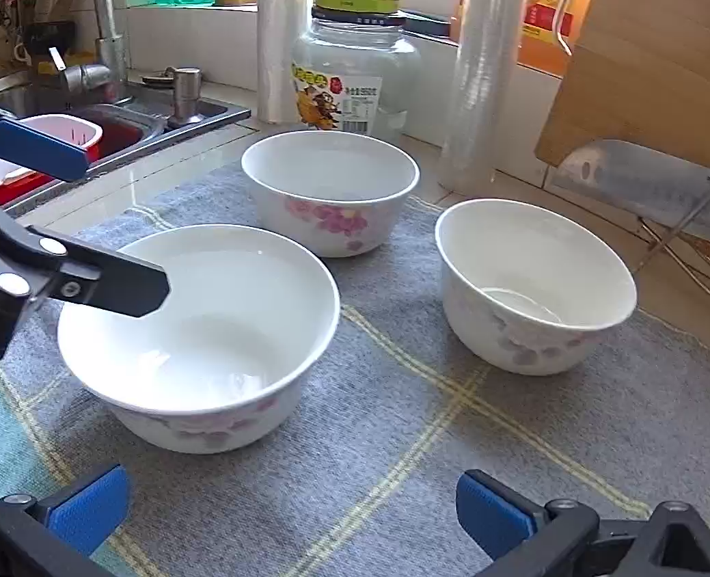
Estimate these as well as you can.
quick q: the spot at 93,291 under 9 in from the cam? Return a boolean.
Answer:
true
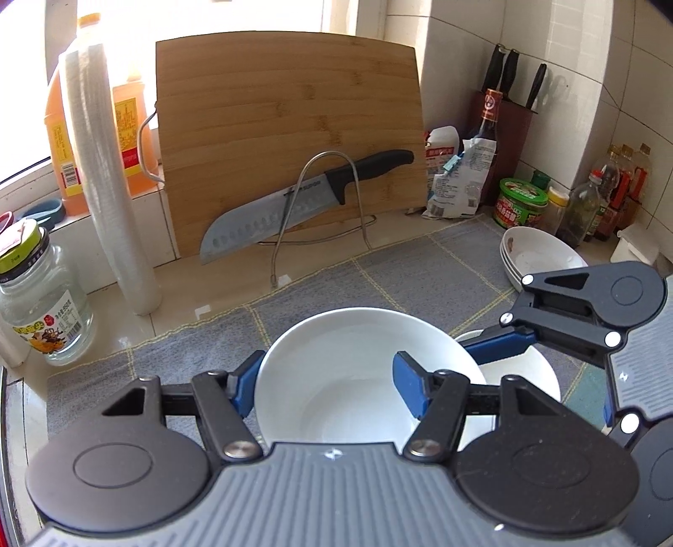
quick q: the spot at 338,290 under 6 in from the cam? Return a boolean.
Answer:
false
